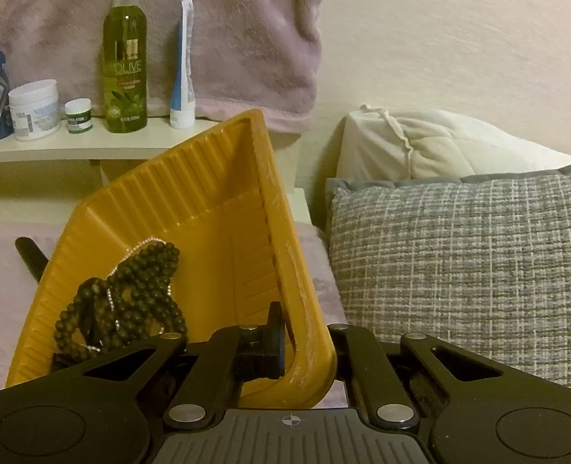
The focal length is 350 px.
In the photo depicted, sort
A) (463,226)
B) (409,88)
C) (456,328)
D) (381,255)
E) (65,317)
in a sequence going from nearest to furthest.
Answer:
1. (65,317)
2. (456,328)
3. (463,226)
4. (381,255)
5. (409,88)

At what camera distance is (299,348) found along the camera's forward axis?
0.320ft

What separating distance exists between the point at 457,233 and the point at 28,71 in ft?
1.583

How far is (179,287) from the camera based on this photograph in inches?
9.91

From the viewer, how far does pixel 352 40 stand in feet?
1.248

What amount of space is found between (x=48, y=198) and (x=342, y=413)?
1.549 ft

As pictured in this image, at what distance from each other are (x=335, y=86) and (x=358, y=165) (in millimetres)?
107

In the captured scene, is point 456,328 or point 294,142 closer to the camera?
point 456,328

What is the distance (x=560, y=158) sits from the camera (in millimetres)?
409

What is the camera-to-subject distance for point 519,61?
398 millimetres

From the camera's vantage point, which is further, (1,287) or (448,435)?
(1,287)

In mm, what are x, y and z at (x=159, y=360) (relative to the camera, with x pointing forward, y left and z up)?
(74, 29, -30)

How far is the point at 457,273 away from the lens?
9.40 inches

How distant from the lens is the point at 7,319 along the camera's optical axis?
0.240 meters

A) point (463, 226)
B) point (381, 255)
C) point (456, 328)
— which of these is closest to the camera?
point (456, 328)

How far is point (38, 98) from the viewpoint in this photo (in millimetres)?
292

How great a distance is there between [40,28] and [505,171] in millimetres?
538

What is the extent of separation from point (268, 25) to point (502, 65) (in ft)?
1.138

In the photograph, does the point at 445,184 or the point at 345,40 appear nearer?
the point at 445,184

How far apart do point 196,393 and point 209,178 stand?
0.265 metres

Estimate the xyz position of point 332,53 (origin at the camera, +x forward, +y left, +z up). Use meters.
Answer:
(0.389, -0.056, 0.217)

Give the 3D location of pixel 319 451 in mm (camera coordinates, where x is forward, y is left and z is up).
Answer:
(48, -5, -35)

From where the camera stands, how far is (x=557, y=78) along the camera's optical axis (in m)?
0.412
